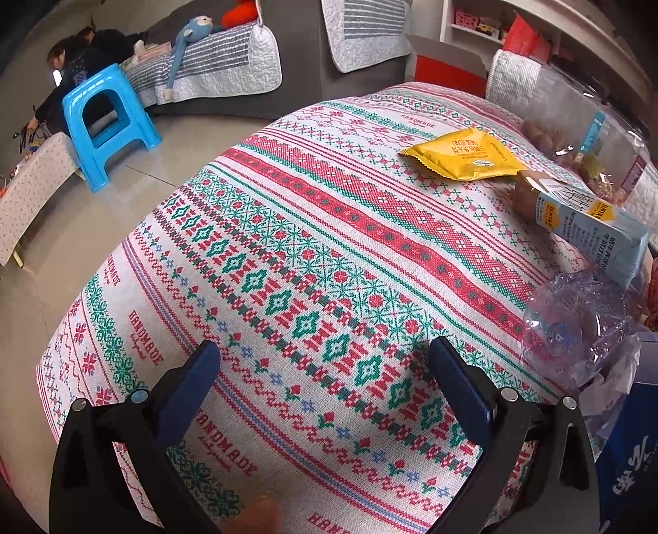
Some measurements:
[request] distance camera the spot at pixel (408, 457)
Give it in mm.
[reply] About 79 mm
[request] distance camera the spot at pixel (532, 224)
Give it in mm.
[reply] About 149 mm
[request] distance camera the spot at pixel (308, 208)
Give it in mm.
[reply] About 151 mm
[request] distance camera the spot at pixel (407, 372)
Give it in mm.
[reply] About 99 mm
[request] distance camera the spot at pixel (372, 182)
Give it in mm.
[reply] About 167 mm
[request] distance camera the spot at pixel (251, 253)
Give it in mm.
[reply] About 134 mm
